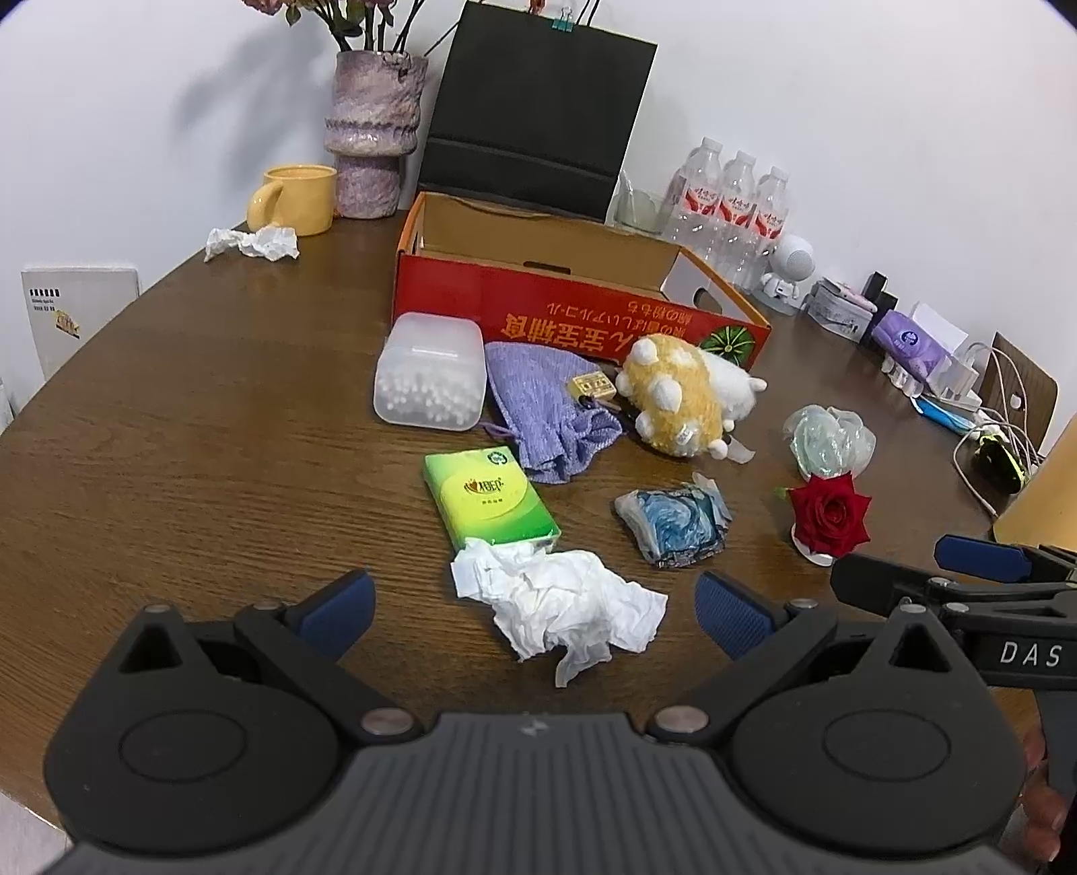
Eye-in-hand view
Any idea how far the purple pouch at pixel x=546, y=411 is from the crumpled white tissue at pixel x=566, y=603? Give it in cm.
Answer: About 13.7 centimeters
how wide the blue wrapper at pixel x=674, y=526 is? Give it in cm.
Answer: About 4.6 centimeters
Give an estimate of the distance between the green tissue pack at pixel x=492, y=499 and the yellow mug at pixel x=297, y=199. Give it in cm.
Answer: About 47.6 centimeters
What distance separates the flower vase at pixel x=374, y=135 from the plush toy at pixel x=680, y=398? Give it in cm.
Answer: About 51.9 centimeters
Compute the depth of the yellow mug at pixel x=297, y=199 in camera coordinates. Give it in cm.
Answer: About 48.7 centimeters
